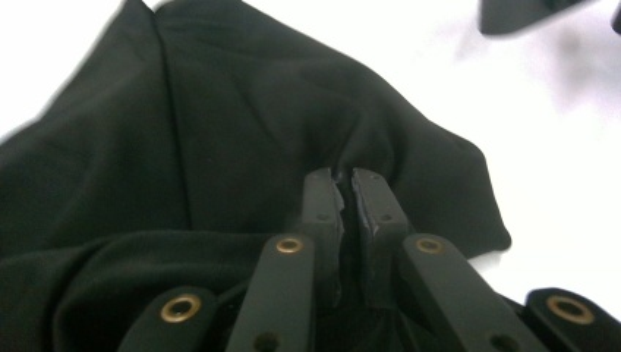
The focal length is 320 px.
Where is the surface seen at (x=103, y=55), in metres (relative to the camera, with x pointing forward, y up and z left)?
(0.168, 0.065, 0.111)

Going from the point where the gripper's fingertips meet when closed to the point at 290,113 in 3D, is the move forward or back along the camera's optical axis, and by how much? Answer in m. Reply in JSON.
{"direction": "forward", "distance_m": 0.037}

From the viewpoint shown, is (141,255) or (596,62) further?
(596,62)

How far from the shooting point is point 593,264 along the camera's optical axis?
148 mm

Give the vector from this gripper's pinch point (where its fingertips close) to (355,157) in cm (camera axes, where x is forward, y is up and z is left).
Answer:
(2.1, 1.5, -0.9)

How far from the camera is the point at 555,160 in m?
0.17

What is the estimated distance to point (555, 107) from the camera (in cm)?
19.3

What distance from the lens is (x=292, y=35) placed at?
6.80 inches

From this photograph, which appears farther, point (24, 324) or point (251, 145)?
point (251, 145)

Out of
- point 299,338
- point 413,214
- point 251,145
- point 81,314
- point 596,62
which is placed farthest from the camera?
point 596,62

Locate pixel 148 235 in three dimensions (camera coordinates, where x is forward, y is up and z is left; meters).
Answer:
(0.109, -0.020, 0.056)

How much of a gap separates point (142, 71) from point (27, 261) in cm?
10.0

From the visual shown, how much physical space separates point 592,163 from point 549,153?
2.4 cm

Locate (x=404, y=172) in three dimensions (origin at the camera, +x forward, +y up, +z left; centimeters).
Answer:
(13.1, 0.2, -3.9)

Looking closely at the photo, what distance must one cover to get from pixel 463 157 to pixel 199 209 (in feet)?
0.38

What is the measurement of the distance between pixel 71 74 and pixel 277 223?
0.15m

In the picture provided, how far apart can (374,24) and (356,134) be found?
0.12m

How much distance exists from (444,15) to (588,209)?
0.16 m

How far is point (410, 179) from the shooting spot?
129 mm

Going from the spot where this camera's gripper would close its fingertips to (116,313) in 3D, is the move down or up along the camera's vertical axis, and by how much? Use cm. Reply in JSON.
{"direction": "down", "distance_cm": 3.3}

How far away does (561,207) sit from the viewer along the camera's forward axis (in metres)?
0.16

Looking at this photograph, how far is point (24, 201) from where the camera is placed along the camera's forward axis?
120mm

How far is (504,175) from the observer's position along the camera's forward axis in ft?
0.55

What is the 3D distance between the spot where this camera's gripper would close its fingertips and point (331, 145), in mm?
37

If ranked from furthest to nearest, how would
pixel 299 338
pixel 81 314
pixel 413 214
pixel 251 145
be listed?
pixel 251 145
pixel 413 214
pixel 81 314
pixel 299 338

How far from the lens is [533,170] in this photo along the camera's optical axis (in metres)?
0.17

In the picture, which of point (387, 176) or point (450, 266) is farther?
point (387, 176)
